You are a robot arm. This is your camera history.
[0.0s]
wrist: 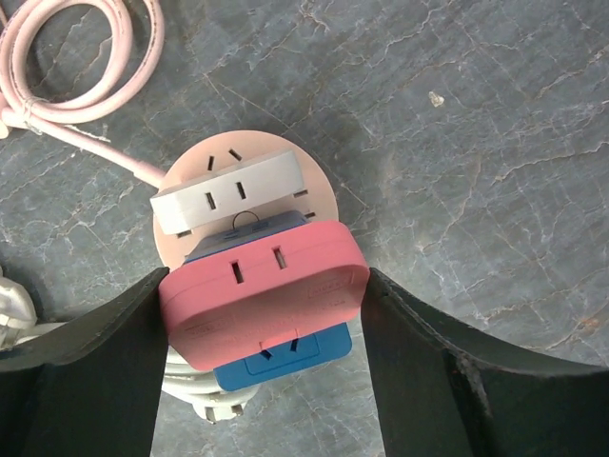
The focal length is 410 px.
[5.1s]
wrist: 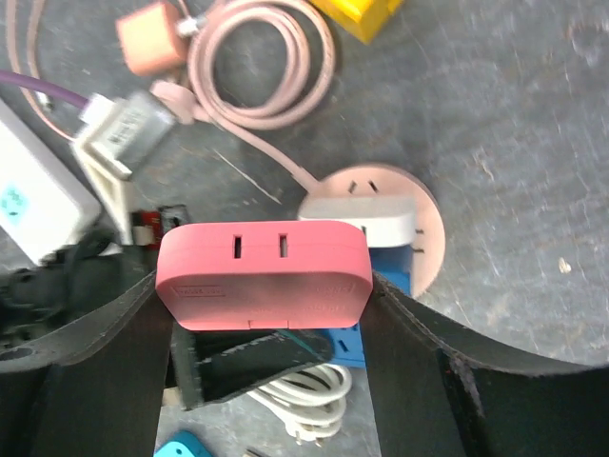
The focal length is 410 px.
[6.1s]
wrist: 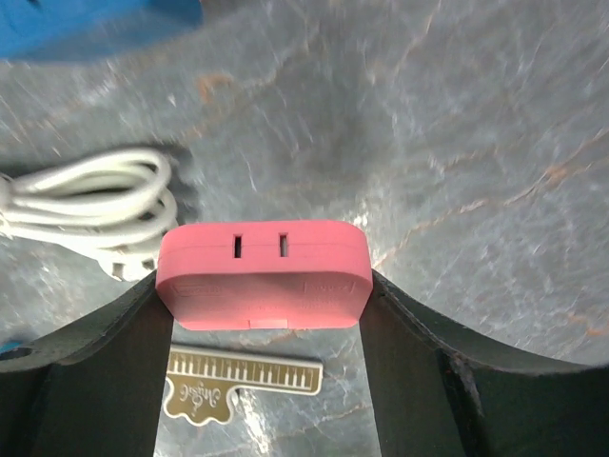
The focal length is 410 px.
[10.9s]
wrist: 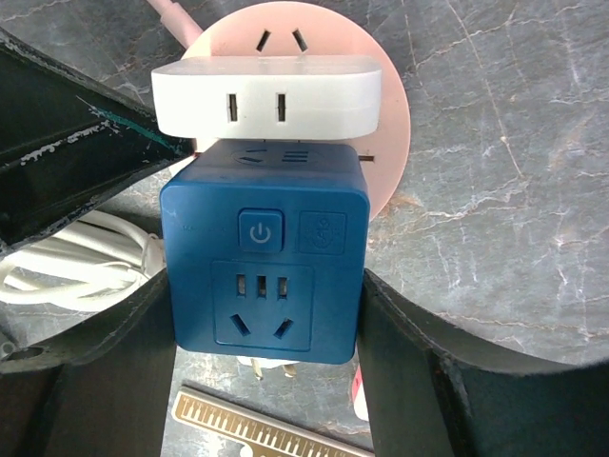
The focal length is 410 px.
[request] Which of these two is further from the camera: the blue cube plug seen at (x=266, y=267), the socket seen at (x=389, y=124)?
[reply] The socket.
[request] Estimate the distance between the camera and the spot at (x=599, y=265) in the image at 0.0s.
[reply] 24.8 cm.
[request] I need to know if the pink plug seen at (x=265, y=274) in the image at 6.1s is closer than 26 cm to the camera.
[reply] Yep.
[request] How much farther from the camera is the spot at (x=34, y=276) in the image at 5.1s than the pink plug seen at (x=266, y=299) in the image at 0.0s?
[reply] 7.3 cm.
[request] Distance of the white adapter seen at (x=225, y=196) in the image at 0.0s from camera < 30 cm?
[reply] Yep.
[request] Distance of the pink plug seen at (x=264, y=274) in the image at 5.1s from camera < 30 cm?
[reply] Yep.
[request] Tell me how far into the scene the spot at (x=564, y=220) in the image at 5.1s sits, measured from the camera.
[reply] 28.2 cm.
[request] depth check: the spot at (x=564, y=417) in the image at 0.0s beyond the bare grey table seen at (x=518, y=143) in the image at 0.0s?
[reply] Nope.
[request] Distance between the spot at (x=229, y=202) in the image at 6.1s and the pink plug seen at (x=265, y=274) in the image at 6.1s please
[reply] 11.8 cm.
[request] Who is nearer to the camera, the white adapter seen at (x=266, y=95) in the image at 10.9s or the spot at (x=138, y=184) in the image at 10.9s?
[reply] The white adapter seen at (x=266, y=95) in the image at 10.9s.
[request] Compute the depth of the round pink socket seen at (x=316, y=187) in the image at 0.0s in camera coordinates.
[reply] 19.9 cm.
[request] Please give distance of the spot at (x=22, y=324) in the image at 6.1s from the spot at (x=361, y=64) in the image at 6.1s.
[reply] 26.0 cm.
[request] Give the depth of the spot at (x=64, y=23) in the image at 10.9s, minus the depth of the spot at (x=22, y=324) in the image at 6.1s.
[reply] -7.5 cm.
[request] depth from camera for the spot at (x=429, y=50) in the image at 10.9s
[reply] 17.6 cm.
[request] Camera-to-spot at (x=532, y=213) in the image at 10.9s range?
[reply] 20.1 cm.
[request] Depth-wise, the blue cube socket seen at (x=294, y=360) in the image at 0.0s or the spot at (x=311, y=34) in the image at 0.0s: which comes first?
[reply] The blue cube socket seen at (x=294, y=360) in the image at 0.0s.
